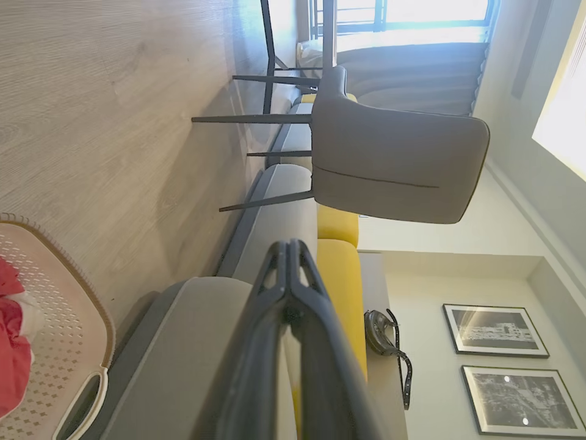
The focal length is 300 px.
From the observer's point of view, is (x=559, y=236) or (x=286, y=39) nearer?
(x=286, y=39)

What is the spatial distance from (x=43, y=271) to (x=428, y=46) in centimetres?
398.9

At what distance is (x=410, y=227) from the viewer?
287.7 cm

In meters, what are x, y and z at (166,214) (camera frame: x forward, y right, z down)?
(0.878, -0.371, -0.018)

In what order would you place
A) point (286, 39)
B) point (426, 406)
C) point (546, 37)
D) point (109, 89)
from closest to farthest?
point (109, 89) → point (426, 406) → point (286, 39) → point (546, 37)

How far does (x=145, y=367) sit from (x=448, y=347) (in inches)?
99.62

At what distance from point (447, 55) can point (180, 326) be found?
3958 mm

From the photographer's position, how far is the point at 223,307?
2.286 feet

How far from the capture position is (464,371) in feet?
7.433

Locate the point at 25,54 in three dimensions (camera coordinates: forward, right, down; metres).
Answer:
(0.457, -0.436, -0.269)

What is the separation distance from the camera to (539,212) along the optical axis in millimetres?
3004

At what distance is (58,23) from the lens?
1.680 feet

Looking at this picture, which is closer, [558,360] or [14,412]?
[14,412]

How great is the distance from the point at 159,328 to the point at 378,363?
5.918 ft

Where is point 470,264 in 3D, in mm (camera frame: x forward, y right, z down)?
(2760, 1660, 412)

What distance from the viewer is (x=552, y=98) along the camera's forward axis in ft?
8.341

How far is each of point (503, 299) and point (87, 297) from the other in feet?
10.704

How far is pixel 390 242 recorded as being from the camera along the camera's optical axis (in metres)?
2.762

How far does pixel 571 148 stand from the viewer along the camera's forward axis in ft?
8.002

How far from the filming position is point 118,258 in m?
0.689

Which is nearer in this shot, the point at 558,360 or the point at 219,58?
the point at 219,58

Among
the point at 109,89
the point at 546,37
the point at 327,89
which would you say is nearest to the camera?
the point at 109,89

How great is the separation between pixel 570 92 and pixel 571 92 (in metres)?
0.016
